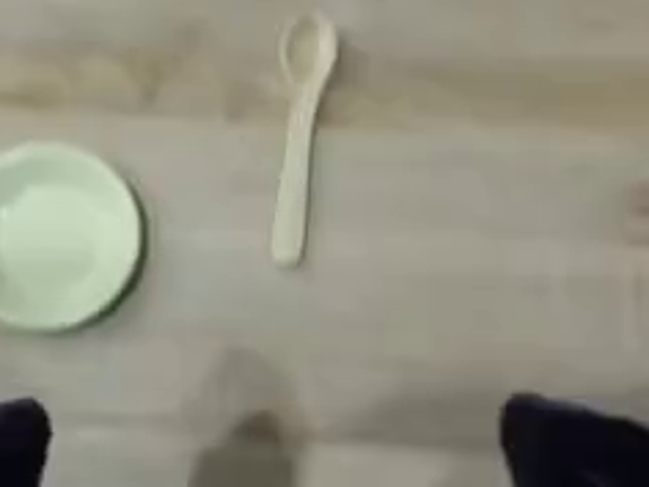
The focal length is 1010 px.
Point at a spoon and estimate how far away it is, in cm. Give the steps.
Position in the image: (312, 37)
Opposite edges: (300, 260), (310, 16)
Apparent size = √((310 - 300)² + (260 - 16)²) = 244 px
True size ≈ 10.6 cm
Depth = focal length × true size / apparent size = 1010 × 10.6 / 244 = 43.9 cm
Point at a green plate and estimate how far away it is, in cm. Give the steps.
Position in the image: (48, 215)
Opposite edges: (46, 144), (46, 328)
Apparent size = 328 - 144 = 184 px
True size ≈ 7.8 cm
Depth = focal length × true size / apparent size = 1010 × 7.8 / 184 = 42.8 cm
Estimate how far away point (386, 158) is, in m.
0.42
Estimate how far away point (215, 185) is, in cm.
42.6
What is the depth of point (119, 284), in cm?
41.3
